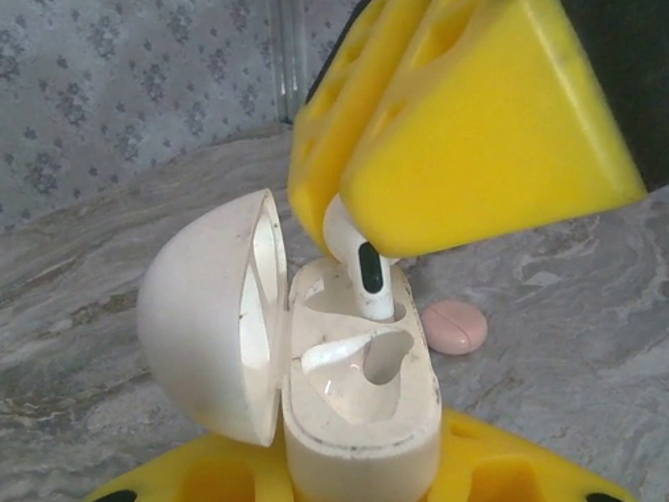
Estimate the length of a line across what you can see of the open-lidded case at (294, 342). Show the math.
Real size: about 4.4 cm
Opposite edges: (177, 235), (436, 472)
Size in pixels = sqrt((436 - 177)^2 + (472 - 235)^2) = 351 px
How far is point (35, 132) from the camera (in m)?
0.564
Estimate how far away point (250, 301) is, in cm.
6.0
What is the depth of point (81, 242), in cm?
51.7
